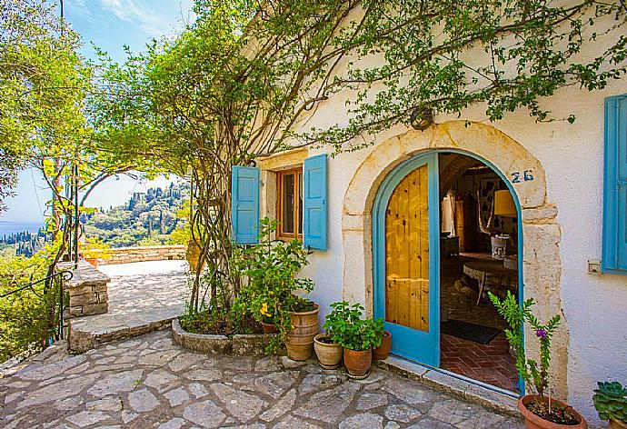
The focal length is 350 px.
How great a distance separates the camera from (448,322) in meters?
4.88

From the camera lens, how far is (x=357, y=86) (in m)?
3.94

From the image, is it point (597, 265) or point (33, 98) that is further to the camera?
point (33, 98)

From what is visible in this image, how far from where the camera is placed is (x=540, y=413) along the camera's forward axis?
2244 millimetres

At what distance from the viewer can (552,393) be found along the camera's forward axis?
8.63 feet

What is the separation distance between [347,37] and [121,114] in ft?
10.3

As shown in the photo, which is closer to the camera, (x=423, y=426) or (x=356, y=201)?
(x=423, y=426)

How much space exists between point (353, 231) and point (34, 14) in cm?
814

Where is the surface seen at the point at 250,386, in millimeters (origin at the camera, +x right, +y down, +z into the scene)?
(-609, 1660, 3367)

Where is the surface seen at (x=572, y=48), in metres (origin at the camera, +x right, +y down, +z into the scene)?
(1.80, -1.15, 2.43)

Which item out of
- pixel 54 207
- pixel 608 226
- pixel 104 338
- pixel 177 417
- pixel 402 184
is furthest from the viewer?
pixel 54 207

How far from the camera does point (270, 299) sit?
3.80 meters

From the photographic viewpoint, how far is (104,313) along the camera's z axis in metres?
5.34

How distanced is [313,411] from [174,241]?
988 cm

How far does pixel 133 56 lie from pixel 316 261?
3662 mm

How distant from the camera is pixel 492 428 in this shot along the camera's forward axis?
8.46 feet

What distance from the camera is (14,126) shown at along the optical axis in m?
5.02

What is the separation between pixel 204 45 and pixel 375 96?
2.32 metres

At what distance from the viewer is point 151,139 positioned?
4914 mm

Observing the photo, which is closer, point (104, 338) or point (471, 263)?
point (104, 338)

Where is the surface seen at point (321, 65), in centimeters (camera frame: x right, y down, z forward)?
(9, -181, 426)

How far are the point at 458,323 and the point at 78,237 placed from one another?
6.54 metres

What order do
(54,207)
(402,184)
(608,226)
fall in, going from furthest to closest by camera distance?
(54,207)
(402,184)
(608,226)
